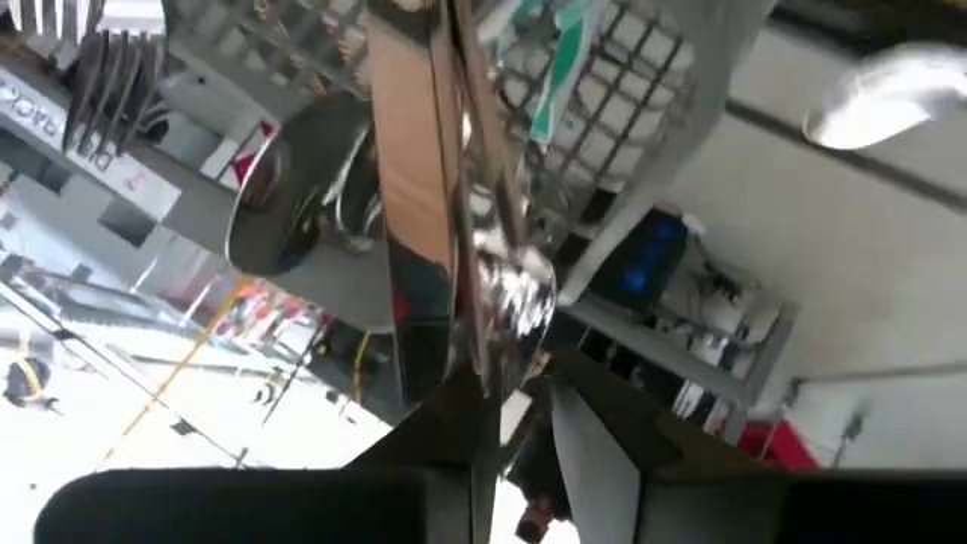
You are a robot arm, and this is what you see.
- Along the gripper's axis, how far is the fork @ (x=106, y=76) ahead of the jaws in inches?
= 2.9
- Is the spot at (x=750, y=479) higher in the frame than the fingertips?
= no
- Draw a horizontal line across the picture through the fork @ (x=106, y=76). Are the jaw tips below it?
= yes
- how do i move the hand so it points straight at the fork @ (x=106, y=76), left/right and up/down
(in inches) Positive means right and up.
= [-5.3, 2.5]
